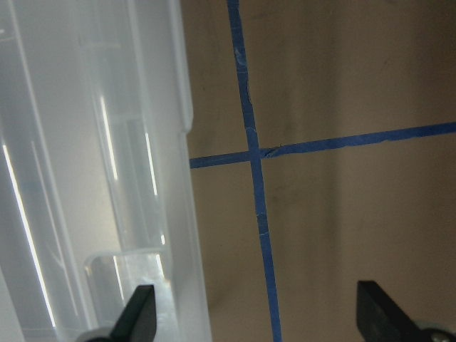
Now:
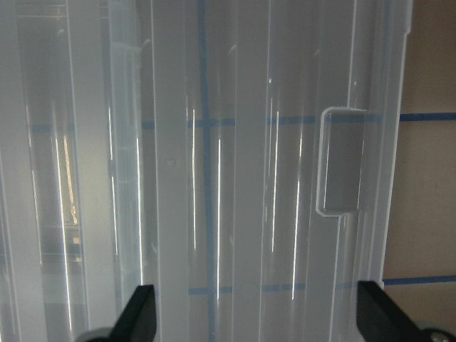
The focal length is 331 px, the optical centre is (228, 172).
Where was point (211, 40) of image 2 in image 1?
[251, 39]
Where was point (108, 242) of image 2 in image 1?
hidden
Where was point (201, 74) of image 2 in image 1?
[241, 89]
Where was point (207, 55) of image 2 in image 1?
[247, 60]
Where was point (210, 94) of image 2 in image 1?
[256, 115]
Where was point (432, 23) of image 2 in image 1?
out of view
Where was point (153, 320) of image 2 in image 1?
on the gripper
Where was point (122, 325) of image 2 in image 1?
on the gripper
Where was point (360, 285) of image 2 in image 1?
on the gripper
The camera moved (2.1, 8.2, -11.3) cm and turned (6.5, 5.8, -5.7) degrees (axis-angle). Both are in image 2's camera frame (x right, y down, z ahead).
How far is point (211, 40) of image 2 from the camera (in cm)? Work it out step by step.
In image 1: (251, 39)
Lens distortion: small
Without the rotation = (251, 39) rotated by (-6.5, -5.8, 5.7) degrees = (228, 82)
Parallax in y = 82 - 40 = 42 px
Pixels from centre = 82 - 172 = -90 px
Depth = (focal length * move down - pixels from centre * move ahead) / parallax = (331 * 8.2 - (-90) * (-11.3)) / 42 = (2714.2 - 1017) / 42 = 1697.2 / 42 = 40.4 cm
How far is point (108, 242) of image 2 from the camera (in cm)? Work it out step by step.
In image 1: hidden, so can't triangulate
Depth ~ 43.3 cm
